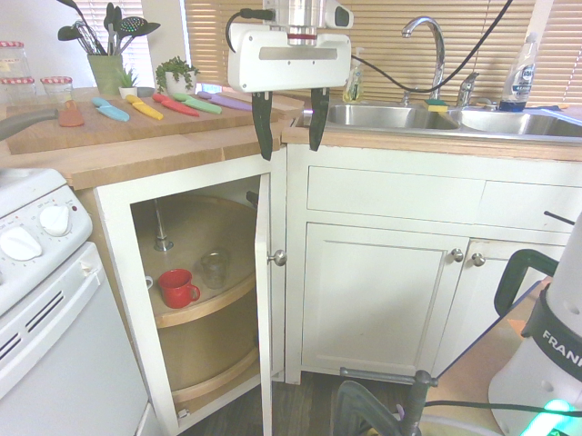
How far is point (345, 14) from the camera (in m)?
0.490
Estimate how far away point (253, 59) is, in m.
0.447
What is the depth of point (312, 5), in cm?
44.1
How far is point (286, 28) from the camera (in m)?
0.461
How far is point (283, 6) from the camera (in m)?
0.439
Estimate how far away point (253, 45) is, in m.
0.440
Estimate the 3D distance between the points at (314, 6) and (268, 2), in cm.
5.8
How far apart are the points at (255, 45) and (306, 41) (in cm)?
7.4
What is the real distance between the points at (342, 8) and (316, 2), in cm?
5.9
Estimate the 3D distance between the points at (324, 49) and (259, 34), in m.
0.113
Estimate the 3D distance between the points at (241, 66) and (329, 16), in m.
0.139
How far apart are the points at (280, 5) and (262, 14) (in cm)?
2.5
